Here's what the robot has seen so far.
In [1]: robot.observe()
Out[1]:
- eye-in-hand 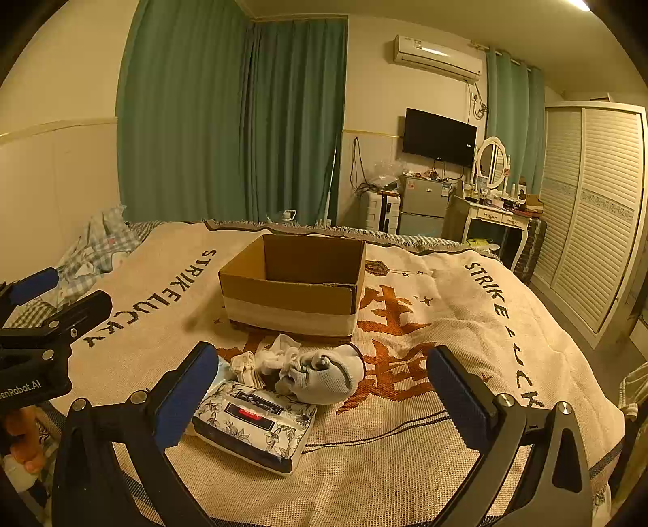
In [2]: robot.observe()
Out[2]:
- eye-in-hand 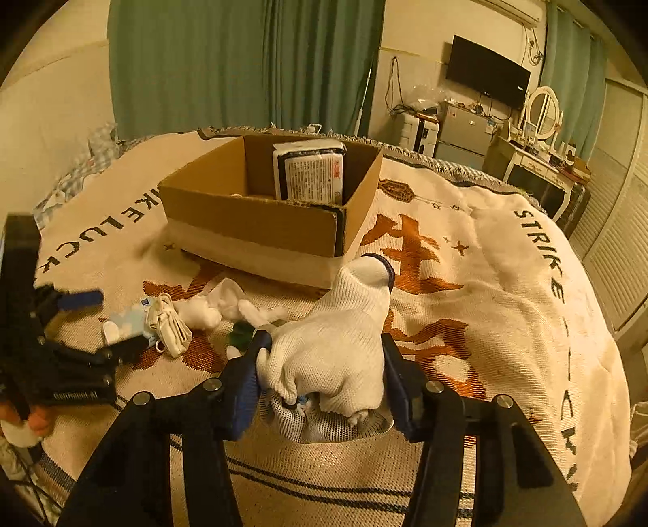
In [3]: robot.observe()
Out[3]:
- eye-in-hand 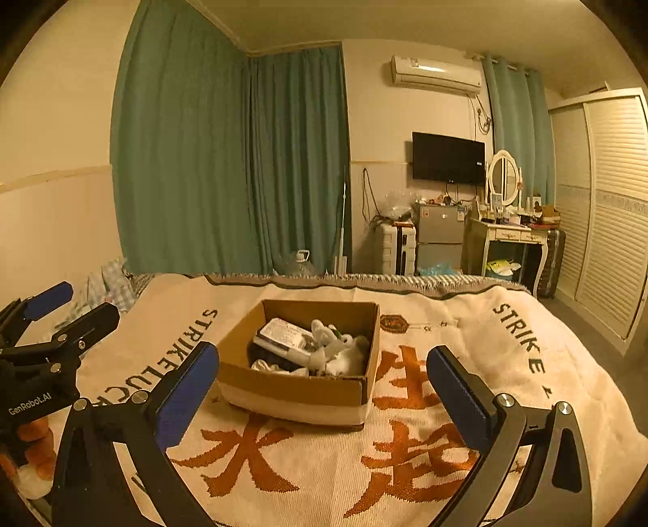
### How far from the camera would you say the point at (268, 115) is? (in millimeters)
I'd say 1983 mm.

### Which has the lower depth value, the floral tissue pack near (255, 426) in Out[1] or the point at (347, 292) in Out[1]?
The floral tissue pack near (255, 426) in Out[1] is nearer the lens.

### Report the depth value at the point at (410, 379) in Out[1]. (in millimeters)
The depth is 289 mm.

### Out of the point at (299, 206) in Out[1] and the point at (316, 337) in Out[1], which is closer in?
Going with the point at (316, 337) in Out[1].

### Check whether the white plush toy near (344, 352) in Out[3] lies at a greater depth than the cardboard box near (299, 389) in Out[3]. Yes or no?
yes

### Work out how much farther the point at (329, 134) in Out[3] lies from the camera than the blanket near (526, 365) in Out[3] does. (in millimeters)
1723 mm farther.

